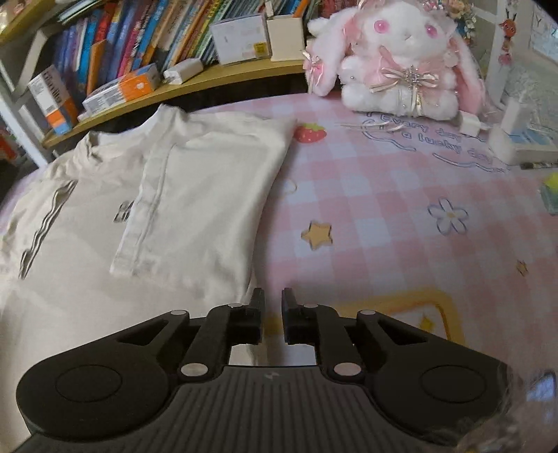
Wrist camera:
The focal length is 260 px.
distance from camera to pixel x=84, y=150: 34.6 cm
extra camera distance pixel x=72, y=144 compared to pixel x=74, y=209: 13.6 cm
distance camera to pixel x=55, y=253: 24.4 cm
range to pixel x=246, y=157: 27.2 cm
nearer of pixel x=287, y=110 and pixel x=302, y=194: pixel x=302, y=194
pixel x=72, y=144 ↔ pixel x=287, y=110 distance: 45.6 cm
